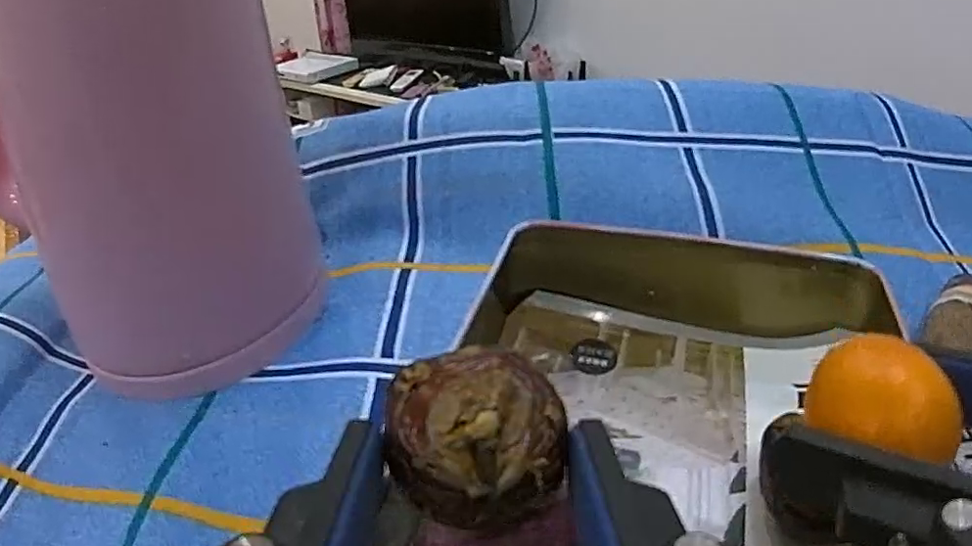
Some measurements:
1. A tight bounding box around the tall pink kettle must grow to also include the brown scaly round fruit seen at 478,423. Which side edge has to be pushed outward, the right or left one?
right
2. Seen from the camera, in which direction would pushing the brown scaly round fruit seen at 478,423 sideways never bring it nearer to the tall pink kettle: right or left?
right
